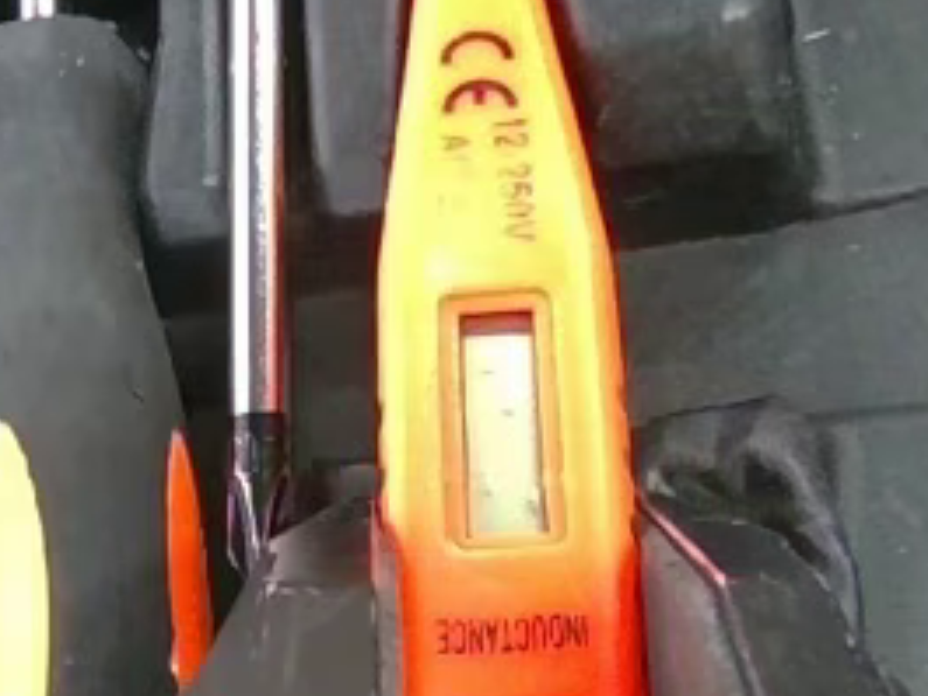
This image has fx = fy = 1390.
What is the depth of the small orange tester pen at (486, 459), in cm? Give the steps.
Actual span ≈ 1.6 cm
Edges: (383, 464), (624, 453)
Span in pixels = sqrt((624 - 383)^2 + (464 - 453)^2) = 241 px
Distance = focal length * actual span / span in pixels = 1390 * 1.6 / 241 = 9.2 cm
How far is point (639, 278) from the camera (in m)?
0.122
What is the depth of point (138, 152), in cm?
12.1
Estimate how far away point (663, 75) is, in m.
0.109
